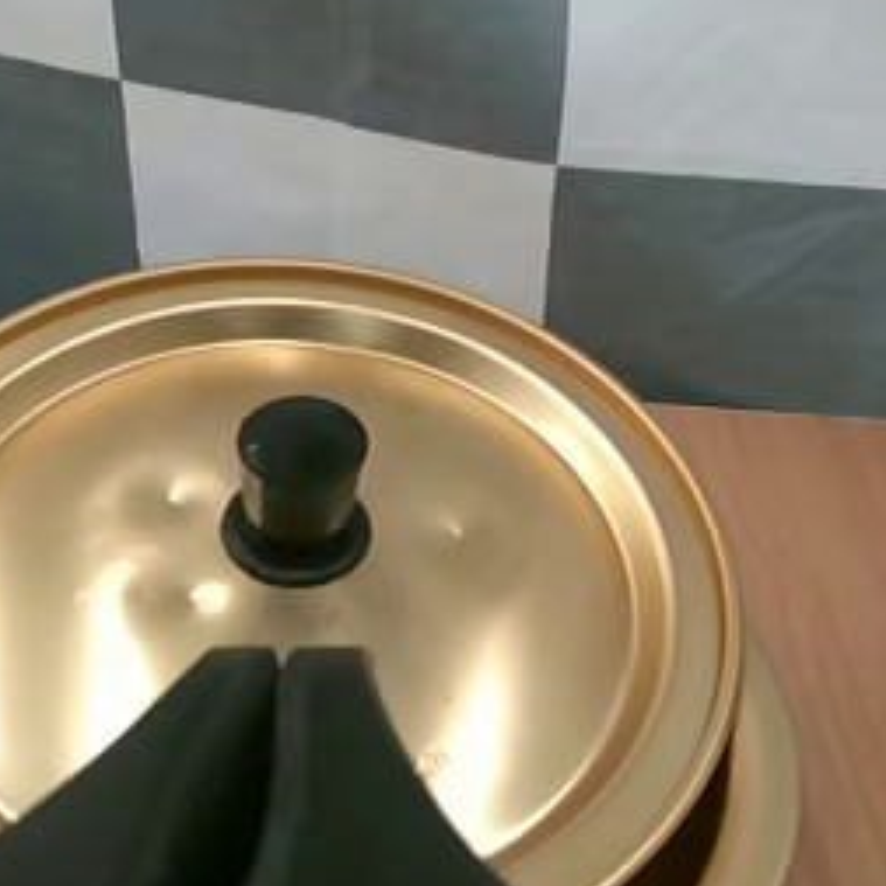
Q: Is the gripper opening of 40 millimeters too narrow to fit around the black knob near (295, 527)? Format: JSON
A: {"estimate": false}
Q: Imagine sliding the lid near (180, 464) to where the black knob near (295, 527) is: how far left/right, up/down and forward/back does it go, by the camera's axes? In mm, please. Positive means right and down and forward. Format: JSON
A: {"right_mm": 26, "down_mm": 9, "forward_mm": -31}
